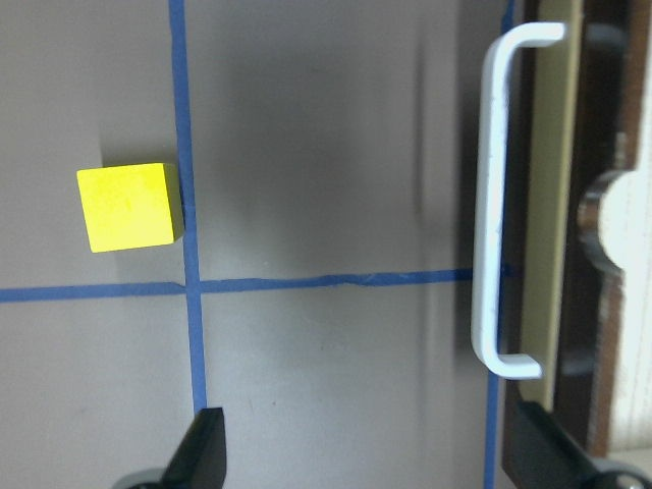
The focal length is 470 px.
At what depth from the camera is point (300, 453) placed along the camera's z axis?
0.42 metres

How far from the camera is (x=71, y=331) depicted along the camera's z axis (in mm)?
381

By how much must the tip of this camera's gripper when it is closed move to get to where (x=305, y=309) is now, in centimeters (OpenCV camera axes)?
(-3.4, -0.2, 24.3)

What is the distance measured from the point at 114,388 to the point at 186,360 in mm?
64

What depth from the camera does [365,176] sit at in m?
0.40

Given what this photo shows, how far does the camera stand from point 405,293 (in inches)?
16.31

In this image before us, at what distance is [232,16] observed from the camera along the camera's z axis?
1.202ft

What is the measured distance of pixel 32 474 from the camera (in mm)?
389

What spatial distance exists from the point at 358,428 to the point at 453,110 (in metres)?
0.29

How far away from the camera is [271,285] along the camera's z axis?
0.40 m

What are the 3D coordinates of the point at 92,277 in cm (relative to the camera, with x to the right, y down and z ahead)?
(-19.0, 2.7, 37.6)

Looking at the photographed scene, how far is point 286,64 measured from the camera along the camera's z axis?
14.83 inches

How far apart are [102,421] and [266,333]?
15.5 centimetres

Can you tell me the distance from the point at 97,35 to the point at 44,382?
27.9 centimetres

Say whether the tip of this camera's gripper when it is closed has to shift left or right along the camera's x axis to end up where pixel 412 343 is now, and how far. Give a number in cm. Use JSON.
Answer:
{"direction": "right", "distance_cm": 6.1}

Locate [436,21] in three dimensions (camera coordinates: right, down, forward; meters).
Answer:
(0.087, -0.182, 0.386)

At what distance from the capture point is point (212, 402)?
1.321 ft

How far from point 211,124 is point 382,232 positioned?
167 mm

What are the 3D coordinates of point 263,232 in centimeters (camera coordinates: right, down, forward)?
(-5.6, -0.9, 39.1)

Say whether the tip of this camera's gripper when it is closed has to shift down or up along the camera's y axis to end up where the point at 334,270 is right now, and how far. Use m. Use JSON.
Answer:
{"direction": "up", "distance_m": 0.036}

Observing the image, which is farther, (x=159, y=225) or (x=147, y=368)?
(x=147, y=368)

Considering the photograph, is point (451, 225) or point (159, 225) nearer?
point (159, 225)

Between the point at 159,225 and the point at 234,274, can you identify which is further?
the point at 234,274

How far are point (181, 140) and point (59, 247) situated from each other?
0.13m

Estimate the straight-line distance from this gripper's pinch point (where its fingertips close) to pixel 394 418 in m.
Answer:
0.29
